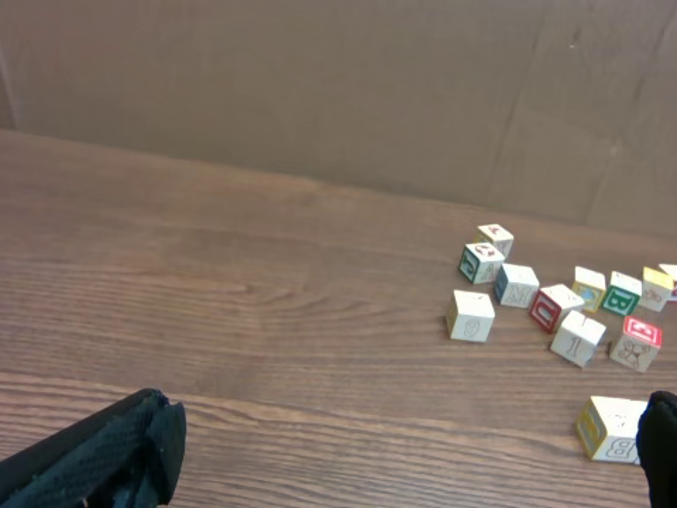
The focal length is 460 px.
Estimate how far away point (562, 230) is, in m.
0.610
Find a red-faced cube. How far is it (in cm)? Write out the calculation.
Pixel: (557, 301)
Edges: (536, 321), (571, 290)
Span in pixels = √((571 − 536)² + (321 − 290)²) = 47 px
Physical span ≈ 4.1 cm
Depth = focal length × physical span / span in pixels = 460 × 4.1 / 47 = 40.1 cm
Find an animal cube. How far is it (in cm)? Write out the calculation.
Pixel: (470, 315)
Edges: (466, 340), (473, 293)
Span in pixels = √((473 − 466)² + (340 − 293)²) = 48 px
Physical span ≈ 3.9 cm
Depth = focal length × physical span / span in pixels = 460 × 3.9 / 48 = 37.4 cm
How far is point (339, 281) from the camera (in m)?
0.418
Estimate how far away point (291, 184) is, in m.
0.580
